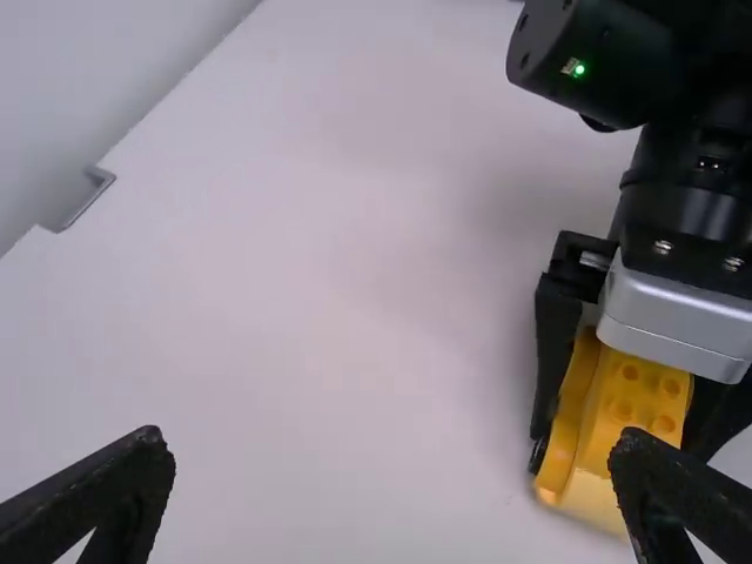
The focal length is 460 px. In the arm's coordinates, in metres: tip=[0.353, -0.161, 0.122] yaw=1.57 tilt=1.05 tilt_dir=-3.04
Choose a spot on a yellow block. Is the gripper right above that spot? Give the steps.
Yellow block: at (615, 390)
Spot straight below the gripper: (441, 529)
Error right in the image ≈ 0.081 m
Error up in the image ≈ 0.047 m
Image right, in the arm's axes = (cos(yaw), sin(yaw)) = (cos(1.57), sin(1.57)) = (0.001, 1.000)
Image up, in the arm's axes = (-sin(yaw), cos(yaw)) = (-1.000, 0.001)
Move = error right × image right + error up × image up = 0.081 × (0.001, 1.000) + 0.047 × (-1.000, 0.001) = (-0.047, 0.081) m
Target = tip + move = (0.353, -0.161) + (-0.047, 0.081) = (0.306, -0.080) m
Distance to move = √((-0.047)² + 0.081²) = 0.094 m
Lined up (within 0.02 m)? 0.094 ≥ 0.02, so no
